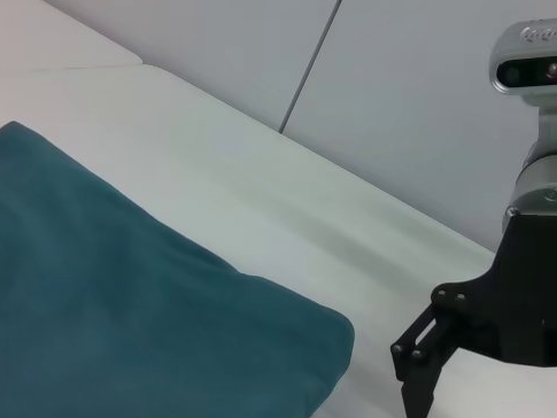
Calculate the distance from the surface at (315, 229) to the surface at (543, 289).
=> Approximately 0.289 m
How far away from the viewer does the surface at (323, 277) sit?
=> Approximately 0.545 m
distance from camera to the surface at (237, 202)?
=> Approximately 0.603 m
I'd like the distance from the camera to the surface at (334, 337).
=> Approximately 0.450 m
